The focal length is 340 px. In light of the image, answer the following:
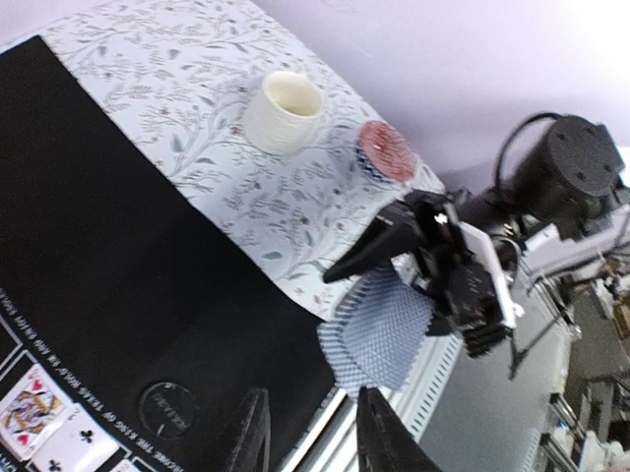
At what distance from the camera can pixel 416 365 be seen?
1.477 ft

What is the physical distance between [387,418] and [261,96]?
1.349 ft

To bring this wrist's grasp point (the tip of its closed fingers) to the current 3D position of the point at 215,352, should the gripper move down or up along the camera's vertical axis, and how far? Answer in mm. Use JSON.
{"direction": "down", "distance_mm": 77}

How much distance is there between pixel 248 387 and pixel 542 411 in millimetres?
687

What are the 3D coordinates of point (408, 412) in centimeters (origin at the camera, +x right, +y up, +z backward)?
(13.5, -25.4, -41.2)

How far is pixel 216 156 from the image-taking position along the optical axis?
42.9 cm

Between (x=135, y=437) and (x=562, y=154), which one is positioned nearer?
(x=562, y=154)

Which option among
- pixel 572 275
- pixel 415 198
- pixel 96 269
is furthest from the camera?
pixel 572 275

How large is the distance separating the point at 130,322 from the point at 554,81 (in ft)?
2.458

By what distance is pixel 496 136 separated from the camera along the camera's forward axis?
0.594 metres

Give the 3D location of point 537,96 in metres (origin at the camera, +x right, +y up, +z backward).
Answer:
(0.426, 0.255, -0.499)

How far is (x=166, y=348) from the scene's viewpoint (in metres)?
0.310

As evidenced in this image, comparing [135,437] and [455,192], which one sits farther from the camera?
[455,192]

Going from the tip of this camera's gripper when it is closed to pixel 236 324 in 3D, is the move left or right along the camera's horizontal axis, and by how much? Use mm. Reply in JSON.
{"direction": "left", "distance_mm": 84}

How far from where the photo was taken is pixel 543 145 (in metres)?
0.167

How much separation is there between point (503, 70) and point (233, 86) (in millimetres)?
486

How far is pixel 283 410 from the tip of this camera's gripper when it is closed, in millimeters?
282

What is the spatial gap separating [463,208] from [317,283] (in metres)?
0.234

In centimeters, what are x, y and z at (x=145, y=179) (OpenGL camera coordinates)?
(-20.1, 6.3, -36.8)

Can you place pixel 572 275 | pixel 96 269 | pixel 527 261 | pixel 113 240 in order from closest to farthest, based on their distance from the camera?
1. pixel 96 269
2. pixel 113 240
3. pixel 527 261
4. pixel 572 275

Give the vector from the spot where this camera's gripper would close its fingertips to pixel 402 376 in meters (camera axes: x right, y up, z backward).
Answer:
(0.055, -0.038, -0.097)

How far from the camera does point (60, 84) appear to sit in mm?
348

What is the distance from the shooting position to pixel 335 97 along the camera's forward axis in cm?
60.2

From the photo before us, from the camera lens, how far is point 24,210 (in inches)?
10.97

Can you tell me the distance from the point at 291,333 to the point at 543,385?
25.63 inches

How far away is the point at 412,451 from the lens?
5.8 centimetres

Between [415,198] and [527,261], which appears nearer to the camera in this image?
[415,198]
